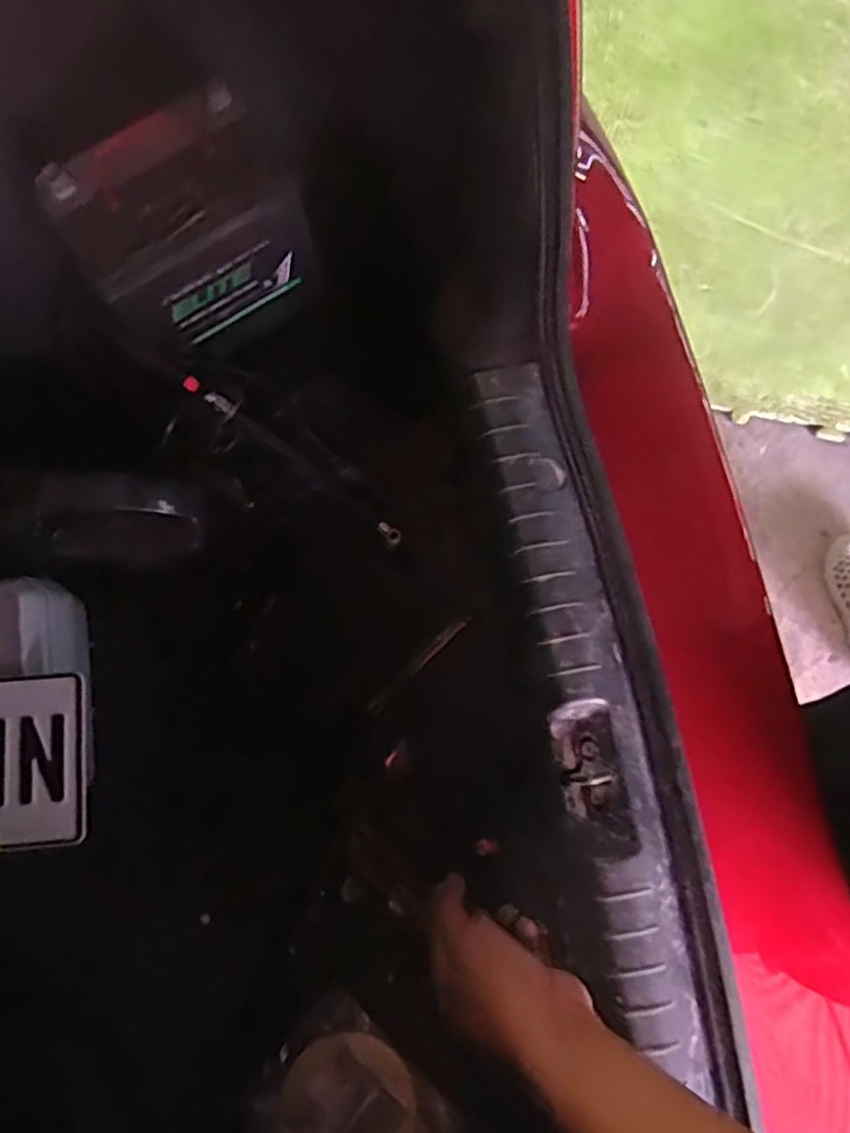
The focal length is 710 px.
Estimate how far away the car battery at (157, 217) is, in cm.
65.9
